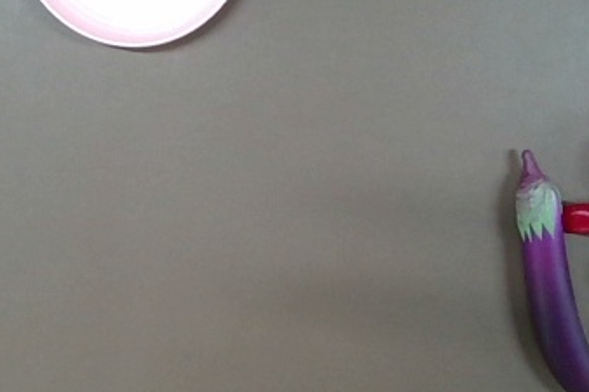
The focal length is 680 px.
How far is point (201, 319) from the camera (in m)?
0.64
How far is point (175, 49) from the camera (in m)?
0.59
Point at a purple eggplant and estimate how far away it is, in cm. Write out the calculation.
Position in the image: (553, 302)
Edge pixels: (527, 284), (569, 274)
Span in pixels = √((569 - 527)² + (284 - 274)²) = 43 px
Real span ≈ 3.7 cm
Distance = focal length · real span / span in pixels = 680 · 3.7 / 43 = 58.5 cm
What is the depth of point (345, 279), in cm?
63.4
